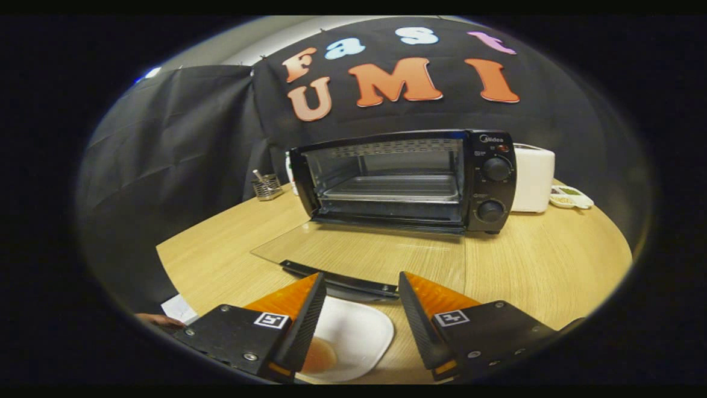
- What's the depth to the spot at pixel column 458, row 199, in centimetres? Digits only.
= 26.1
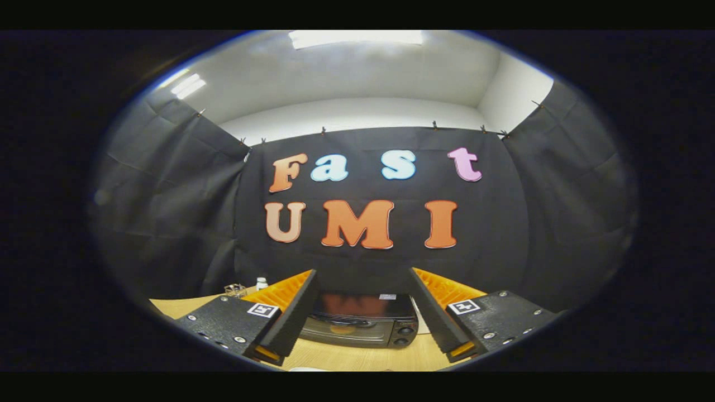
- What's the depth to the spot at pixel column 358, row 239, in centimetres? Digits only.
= 85.6
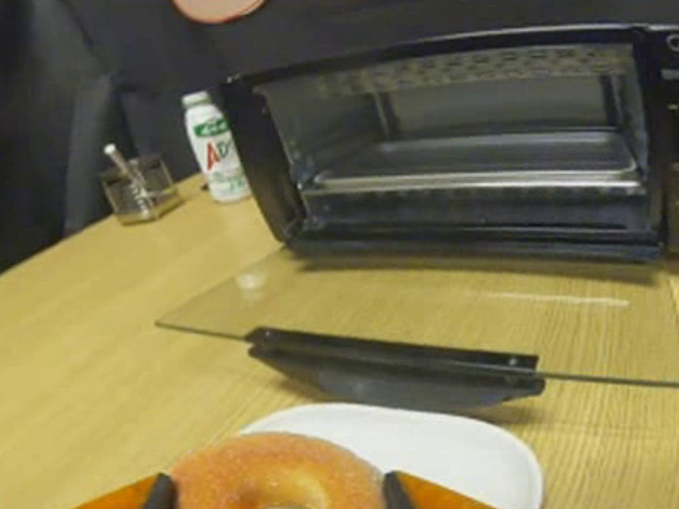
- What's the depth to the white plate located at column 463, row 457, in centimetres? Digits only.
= 21.5
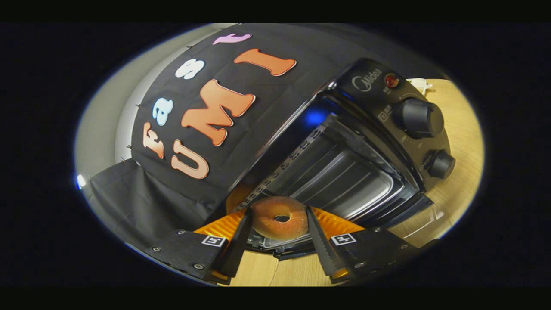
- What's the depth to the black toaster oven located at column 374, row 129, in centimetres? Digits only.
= 9.1
